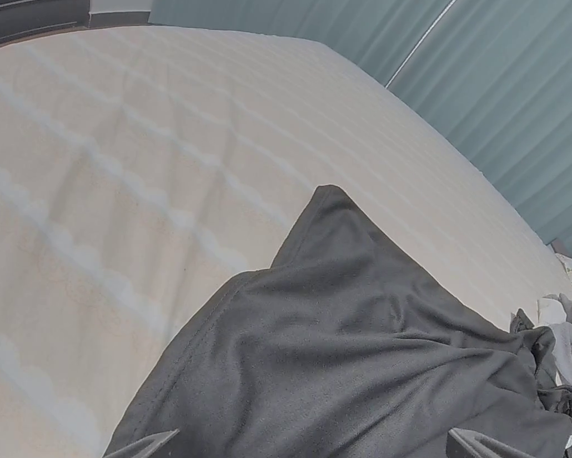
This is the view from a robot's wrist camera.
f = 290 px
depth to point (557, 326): 0.416 m
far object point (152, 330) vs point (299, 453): point (152, 330)
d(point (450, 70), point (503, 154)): 0.504 m
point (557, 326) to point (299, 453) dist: 0.623 m
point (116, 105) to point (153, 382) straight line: 0.294 m
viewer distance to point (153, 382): 0.139 m
